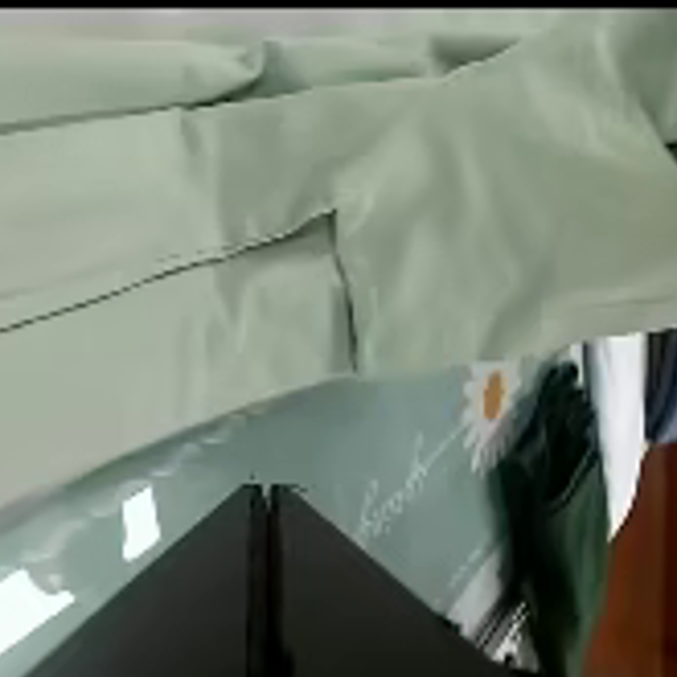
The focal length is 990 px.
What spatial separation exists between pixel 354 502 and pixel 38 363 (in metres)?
0.268

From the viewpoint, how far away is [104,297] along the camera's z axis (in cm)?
36.7

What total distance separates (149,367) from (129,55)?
4.72 inches

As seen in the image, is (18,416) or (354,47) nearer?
(18,416)

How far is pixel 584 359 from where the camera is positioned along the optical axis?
3.261ft

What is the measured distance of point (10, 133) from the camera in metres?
0.323

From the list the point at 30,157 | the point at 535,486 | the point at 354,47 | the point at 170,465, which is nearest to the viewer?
the point at 30,157

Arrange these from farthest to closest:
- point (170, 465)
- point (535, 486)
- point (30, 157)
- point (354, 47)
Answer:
point (535, 486), point (354, 47), point (170, 465), point (30, 157)

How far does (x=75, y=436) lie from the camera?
0.360 metres

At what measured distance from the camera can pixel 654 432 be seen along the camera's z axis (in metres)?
1.302

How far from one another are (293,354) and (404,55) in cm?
18.2

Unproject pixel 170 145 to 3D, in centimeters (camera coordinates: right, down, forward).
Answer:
(-6.7, -7.7, 39.0)

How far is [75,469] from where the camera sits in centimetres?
36.1

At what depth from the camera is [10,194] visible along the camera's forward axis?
32.2cm

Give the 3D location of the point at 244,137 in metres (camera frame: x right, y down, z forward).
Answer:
(-0.040, -0.086, 0.420)

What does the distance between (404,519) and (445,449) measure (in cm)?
7.2

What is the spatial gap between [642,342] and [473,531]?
0.547m

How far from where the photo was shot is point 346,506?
0.557 meters

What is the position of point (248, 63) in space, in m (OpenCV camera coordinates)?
(-0.039, -0.119, 0.427)

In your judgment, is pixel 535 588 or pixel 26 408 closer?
pixel 26 408

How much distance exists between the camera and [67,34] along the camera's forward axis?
33.5 centimetres

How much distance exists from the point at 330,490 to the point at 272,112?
213 millimetres

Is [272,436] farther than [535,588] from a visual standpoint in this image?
No
